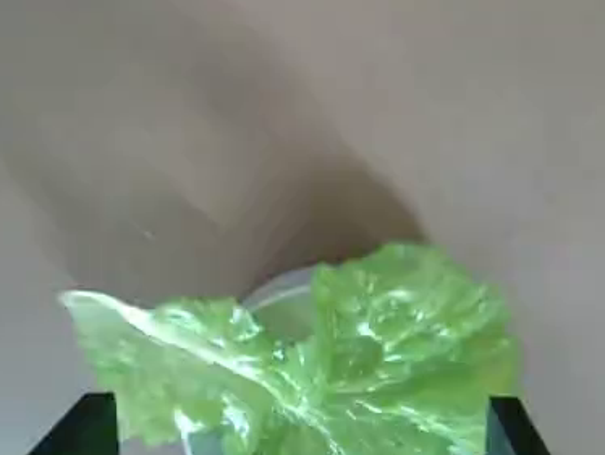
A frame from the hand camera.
Prompt: Which is nearest the camera out of the lettuce at (321, 371) and the point at (50, 402)?
Response: the lettuce at (321, 371)

Prompt: which one is more distant the point at (193, 321) or the point at (290, 332)
Response: the point at (290, 332)

Prompt: If I'm looking through this camera, how far away is the point at (557, 143)? In mm, please.
Response: 269 mm

